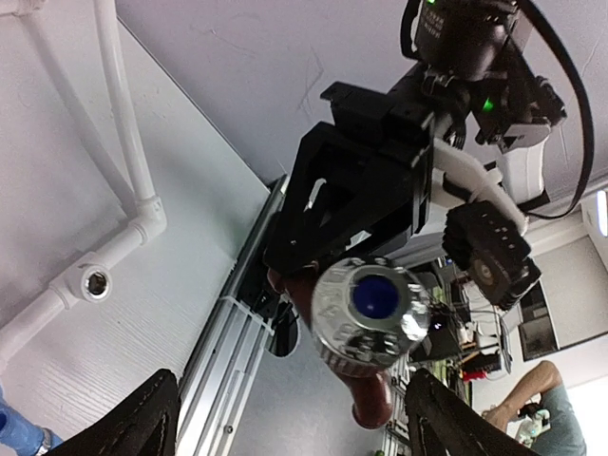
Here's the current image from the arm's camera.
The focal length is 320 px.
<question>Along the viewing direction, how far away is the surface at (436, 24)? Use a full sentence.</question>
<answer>The camera sees the surface at (436, 24) at a depth of 15.0 cm.</answer>
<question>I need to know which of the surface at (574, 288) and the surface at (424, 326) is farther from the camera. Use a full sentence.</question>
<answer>Out of the surface at (574, 288) and the surface at (424, 326), the one further from the camera is the surface at (574, 288).</answer>
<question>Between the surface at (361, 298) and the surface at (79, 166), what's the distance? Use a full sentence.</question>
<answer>Between the surface at (361, 298) and the surface at (79, 166), the distance is 38.8 cm.</answer>
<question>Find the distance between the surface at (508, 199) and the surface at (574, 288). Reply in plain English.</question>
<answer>Straight-line distance, the surface at (508, 199) to the surface at (574, 288): 546.9 cm.</answer>
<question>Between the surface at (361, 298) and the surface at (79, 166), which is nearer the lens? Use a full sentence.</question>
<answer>Comparing the surface at (79, 166) with the surface at (361, 298), the nearer to the camera is the surface at (361, 298).</answer>
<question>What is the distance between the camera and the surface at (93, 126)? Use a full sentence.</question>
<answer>Relative to the camera, the surface at (93, 126) sits at a depth of 36.9 cm.</answer>
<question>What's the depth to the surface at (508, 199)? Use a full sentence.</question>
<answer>The range from the camera to the surface at (508, 199) is 13.6 cm.</answer>
